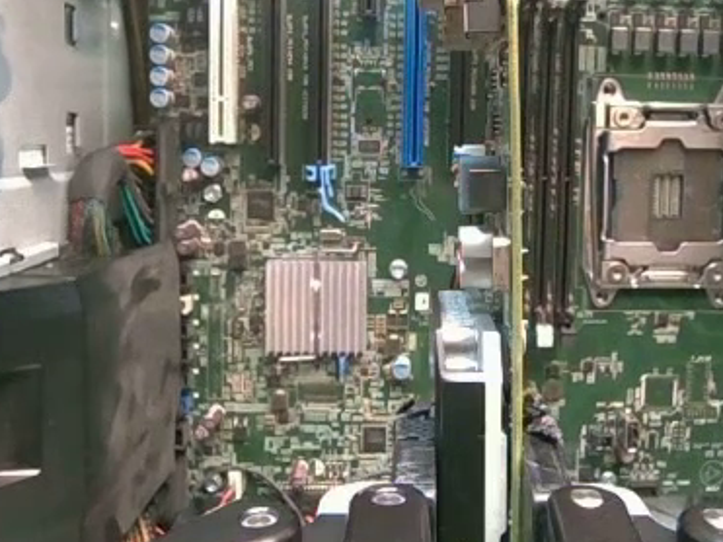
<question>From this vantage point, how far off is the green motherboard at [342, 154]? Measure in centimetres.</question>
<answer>approx. 33.7 centimetres</answer>
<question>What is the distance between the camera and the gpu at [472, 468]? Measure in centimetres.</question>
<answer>approx. 12.1 centimetres</answer>
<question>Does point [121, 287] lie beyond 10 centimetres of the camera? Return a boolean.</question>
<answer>true</answer>
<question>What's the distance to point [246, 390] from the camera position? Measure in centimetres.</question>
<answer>approx. 35.6 centimetres</answer>
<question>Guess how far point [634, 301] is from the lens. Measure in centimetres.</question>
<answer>approx. 34.3 centimetres</answer>
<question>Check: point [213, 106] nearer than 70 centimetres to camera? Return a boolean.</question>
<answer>true</answer>
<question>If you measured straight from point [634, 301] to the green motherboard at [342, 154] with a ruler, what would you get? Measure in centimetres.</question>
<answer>approx. 14.8 centimetres</answer>
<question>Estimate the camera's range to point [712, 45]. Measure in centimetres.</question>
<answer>approx. 31.8 centimetres</answer>
